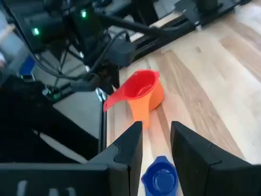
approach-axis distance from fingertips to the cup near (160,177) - 117 millimetres
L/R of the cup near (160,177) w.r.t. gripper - right
